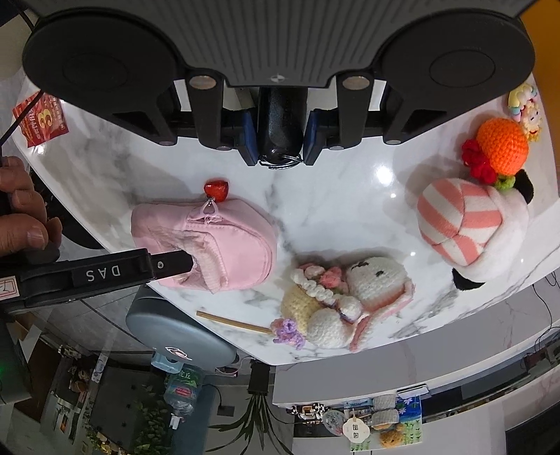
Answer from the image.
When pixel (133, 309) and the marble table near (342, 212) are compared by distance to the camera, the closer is the marble table near (342, 212).
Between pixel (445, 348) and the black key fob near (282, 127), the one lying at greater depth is pixel (445, 348).
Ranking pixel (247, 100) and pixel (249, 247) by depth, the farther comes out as pixel (249, 247).
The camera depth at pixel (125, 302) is one hundred twenty-two centimetres.
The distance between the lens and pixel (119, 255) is thirteen centimetres.
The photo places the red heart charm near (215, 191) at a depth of nineteen centimetres.
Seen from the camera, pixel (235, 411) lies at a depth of one hundred fifty-five centimetres.
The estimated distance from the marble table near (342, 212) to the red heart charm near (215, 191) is ten centimetres.
